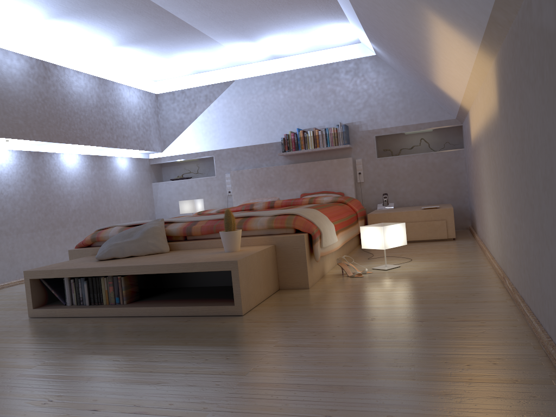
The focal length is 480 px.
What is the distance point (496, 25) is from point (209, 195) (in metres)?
5.02

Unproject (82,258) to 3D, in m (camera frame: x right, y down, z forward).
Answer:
(-1.44, 0.37, 3.55)

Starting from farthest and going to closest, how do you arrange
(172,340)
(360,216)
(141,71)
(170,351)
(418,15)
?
(141,71) → (360,216) → (418,15) → (172,340) → (170,351)

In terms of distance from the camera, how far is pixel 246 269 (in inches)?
107

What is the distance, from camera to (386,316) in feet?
7.71

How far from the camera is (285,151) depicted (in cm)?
610

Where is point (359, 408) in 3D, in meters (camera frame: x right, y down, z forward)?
(0.24, 0.59, 1.41)

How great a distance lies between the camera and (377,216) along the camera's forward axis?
506 centimetres

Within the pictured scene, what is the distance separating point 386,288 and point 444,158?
3.23m

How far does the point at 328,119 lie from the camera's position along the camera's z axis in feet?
20.1

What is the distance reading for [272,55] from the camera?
20.0ft

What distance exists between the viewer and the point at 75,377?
6.27ft

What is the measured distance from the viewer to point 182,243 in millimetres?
3442

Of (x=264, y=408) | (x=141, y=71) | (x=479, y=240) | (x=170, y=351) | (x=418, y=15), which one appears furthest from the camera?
(x=141, y=71)

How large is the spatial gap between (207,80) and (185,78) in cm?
34

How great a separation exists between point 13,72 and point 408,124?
426 cm

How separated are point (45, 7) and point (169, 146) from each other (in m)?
2.94

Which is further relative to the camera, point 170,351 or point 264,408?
point 170,351

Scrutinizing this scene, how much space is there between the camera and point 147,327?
258 centimetres

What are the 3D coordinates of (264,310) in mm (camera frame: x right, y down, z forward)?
(-78, 572, 2705)

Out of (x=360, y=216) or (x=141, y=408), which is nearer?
(x=141, y=408)

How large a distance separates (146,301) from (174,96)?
173 inches
